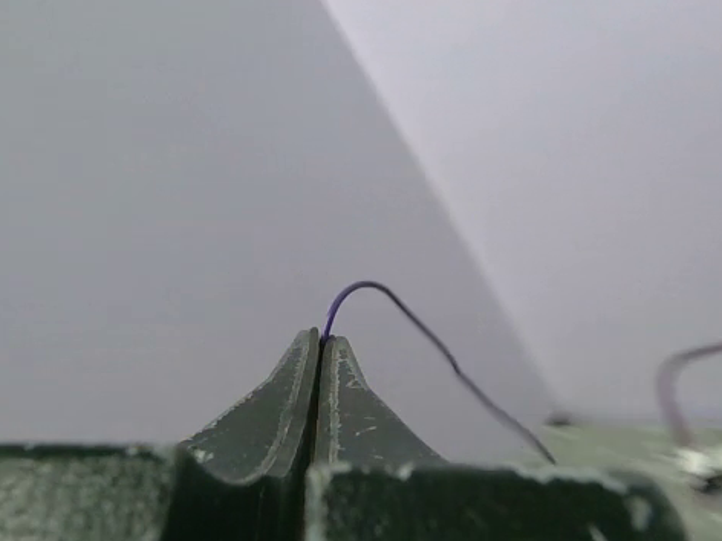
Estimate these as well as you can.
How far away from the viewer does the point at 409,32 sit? 87.8 centimetres
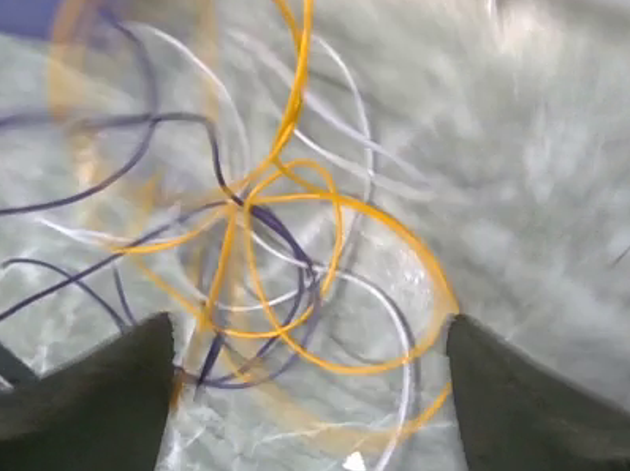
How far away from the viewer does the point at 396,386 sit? 22.7 centimetres
